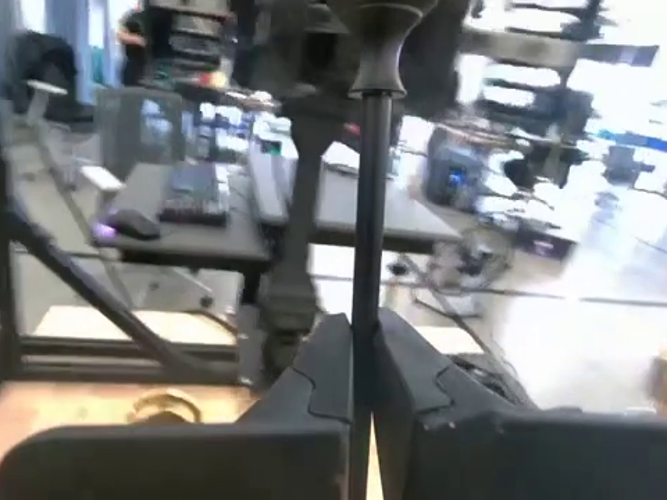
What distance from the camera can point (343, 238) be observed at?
942 mm

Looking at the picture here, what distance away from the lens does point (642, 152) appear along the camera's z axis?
4348 mm

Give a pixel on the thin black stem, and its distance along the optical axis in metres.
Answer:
[367,221], 0.096 metres

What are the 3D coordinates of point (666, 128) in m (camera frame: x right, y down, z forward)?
(3.051, -1.116, 4.243)

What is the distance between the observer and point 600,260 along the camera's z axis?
428.1cm

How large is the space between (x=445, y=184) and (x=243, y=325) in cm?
417.5

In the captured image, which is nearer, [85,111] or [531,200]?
[85,111]

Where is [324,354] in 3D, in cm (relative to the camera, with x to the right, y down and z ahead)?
(-0.2, 1.8, 7.9)

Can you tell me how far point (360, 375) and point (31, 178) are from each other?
164.29 inches

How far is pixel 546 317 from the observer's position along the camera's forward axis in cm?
296.6

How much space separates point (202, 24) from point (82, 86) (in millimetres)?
3917

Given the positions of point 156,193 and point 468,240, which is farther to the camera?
point 468,240

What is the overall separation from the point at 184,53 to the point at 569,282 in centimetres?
392.8

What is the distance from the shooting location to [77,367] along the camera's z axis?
1.921 feet

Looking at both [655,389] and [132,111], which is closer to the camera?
[132,111]

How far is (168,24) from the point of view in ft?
0.637

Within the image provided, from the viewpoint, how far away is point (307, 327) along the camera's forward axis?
0.638m

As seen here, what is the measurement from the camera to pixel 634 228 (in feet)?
15.223
